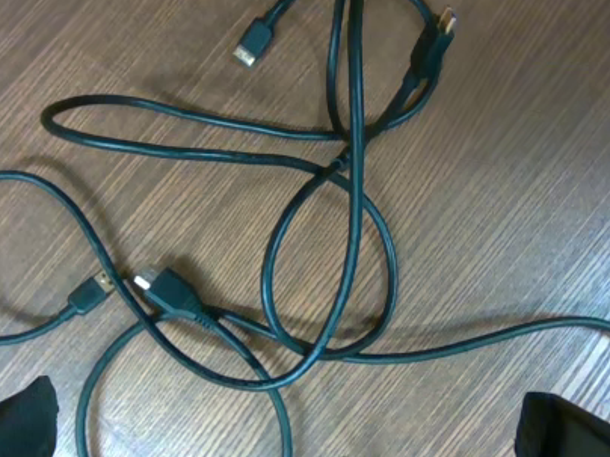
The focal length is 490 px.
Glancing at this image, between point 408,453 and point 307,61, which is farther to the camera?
point 307,61

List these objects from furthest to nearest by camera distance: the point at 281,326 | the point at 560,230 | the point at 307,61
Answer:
the point at 307,61 → the point at 560,230 → the point at 281,326

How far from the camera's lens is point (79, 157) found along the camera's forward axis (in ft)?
1.00

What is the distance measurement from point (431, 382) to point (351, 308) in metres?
0.06

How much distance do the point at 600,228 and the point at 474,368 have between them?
11.0cm

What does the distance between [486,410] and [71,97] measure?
0.32 metres

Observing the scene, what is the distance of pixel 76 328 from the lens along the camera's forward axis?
0.29 metres

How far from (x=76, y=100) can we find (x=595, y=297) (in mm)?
335

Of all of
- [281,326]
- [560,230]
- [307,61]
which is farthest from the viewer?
[307,61]

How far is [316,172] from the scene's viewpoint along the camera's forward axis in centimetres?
29.1

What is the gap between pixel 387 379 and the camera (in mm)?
279

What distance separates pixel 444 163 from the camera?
0.971ft

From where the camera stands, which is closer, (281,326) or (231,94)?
(281,326)

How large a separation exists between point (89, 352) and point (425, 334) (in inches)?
7.78

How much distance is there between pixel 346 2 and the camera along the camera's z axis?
0.31 metres

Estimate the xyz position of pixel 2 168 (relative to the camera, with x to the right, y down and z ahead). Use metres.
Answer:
(-0.193, -0.038, 0.306)

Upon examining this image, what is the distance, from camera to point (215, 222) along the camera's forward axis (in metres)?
0.30

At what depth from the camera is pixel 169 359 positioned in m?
0.28

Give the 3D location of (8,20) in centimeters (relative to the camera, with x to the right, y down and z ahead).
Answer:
(-19.8, -13.9, 32.1)

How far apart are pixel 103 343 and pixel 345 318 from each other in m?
0.14

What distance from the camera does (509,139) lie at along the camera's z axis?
0.973ft

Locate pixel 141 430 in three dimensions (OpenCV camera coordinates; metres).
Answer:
(-0.095, 0.118, 0.280)

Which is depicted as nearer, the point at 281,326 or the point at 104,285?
the point at 281,326
